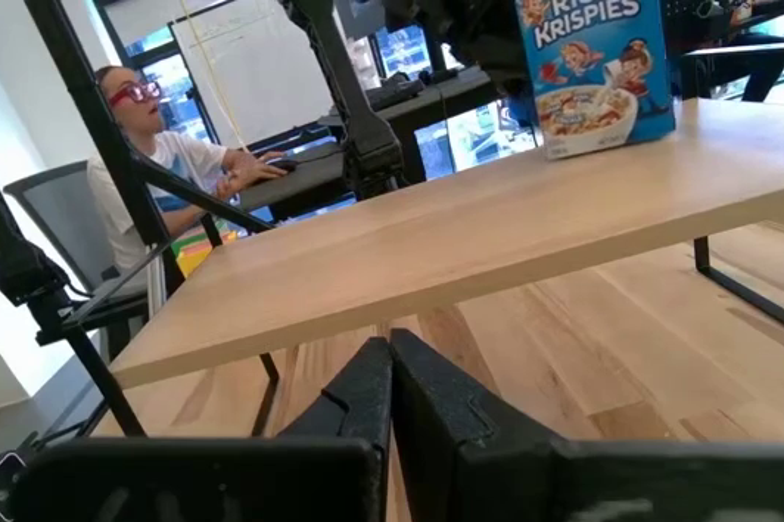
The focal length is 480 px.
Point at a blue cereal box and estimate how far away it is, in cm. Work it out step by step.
Location: (594, 44)
Edges: (532, 79), (665, 63)
Apparent size = √((665 - 532)² + (79 - 63)²) = 134 px
Physical size ≈ 7.8 cm
Distance from the camera = focal length · physical size / apparent size = 480 · 7.8 / 134 = 27.9 cm
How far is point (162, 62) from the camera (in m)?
3.322
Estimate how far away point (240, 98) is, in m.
3.369
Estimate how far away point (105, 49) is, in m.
3.099
